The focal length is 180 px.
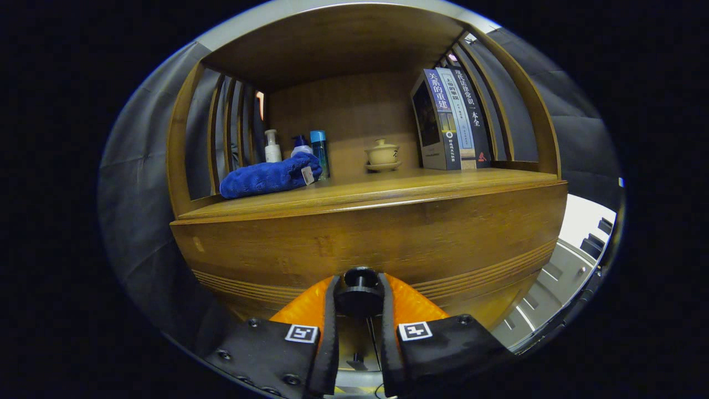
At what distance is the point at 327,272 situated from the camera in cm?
15.5

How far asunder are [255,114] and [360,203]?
57.0 centimetres

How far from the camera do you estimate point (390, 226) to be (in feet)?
0.46

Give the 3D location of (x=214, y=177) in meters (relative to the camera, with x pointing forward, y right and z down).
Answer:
(0.281, -0.296, -0.068)

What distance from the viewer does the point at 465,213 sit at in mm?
133

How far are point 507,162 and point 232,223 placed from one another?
427 millimetres

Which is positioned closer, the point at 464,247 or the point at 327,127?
the point at 464,247

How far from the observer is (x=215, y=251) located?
0.17m

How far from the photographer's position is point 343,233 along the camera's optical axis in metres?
0.14

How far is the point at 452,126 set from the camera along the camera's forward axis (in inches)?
11.04

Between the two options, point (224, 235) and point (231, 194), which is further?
point (231, 194)

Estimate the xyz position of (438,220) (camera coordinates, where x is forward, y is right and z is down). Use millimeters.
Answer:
(137, 64, 13)

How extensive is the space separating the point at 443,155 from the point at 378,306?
12.30 inches

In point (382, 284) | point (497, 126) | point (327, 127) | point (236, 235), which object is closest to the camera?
point (382, 284)

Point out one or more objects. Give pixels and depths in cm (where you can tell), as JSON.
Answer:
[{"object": "knob", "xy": [358, 291], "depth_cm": 11.8}, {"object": "small lidded cup", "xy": [382, 154], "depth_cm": 42.3}, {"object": "countertop", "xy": [421, 185]}, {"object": "blue towel", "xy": [268, 177], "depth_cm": 27.5}]

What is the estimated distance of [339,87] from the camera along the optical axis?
471 millimetres

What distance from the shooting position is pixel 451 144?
0.29m

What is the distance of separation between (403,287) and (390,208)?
0.07 meters
